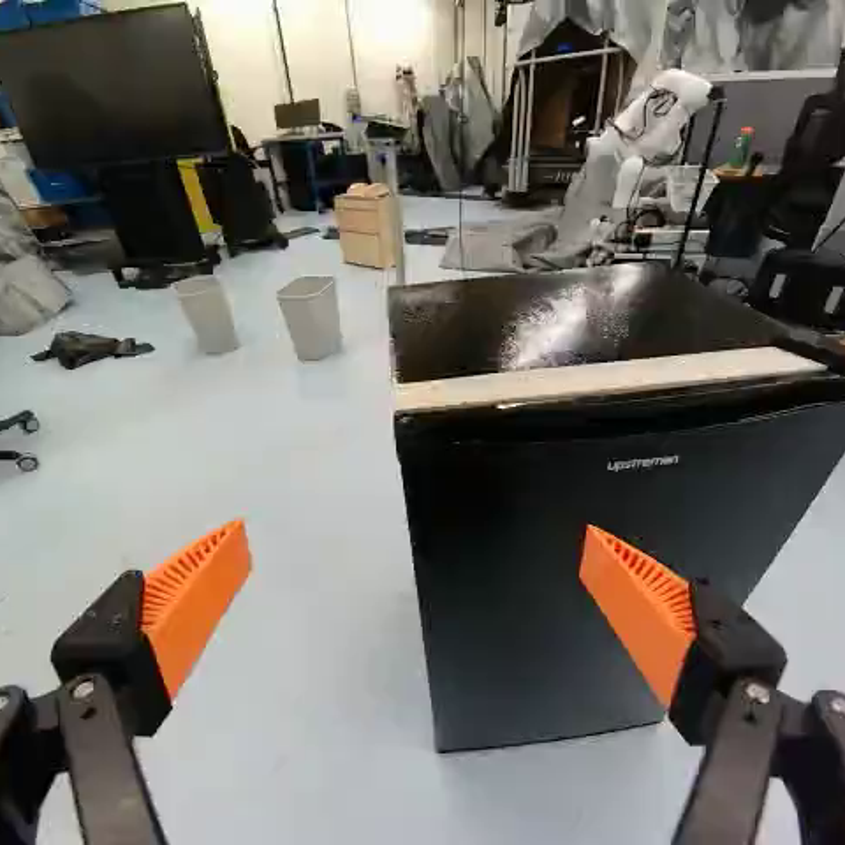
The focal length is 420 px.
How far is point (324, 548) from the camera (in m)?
1.247
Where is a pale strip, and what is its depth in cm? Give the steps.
Position in the image: (613, 377)
Edges: (395, 401), (809, 359)
Size in pixels = √((809 - 395)² + (401 - 359)²) = 416 px
True size ≈ 42.2 cm
Distance from the camera = focal length · true size / size in pixels = 420 · 42.2 / 416 = 42.6 cm
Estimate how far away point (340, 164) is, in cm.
623.6
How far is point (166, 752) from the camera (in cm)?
84.6
